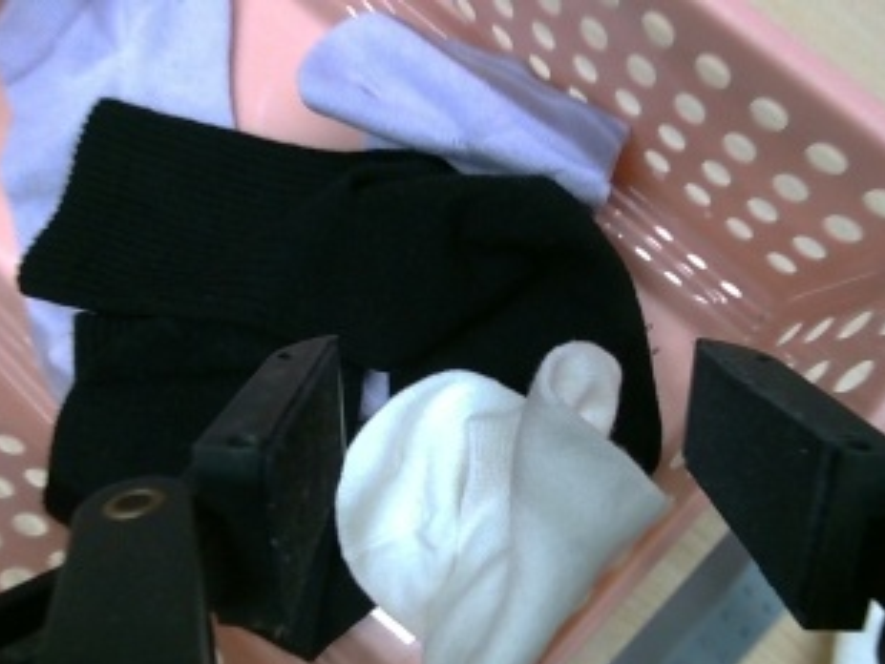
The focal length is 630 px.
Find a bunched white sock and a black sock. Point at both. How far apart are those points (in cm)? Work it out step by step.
Bunched white sock: at (485, 502), depth ~ 16.5 cm
Black sock: at (327, 259), depth ~ 17.3 cm
Offset in the image plane ~ 7.9 cm
Depth offset = 17.3 - 16.5 = 0.8 cm
Distance = sqrt(offset in the image plane**2 + depth offset**2) = sqrt(7.9**2 + 0.8**2) = 7.9 cm
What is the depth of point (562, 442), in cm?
13.3
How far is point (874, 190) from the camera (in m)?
0.126
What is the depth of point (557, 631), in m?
0.138
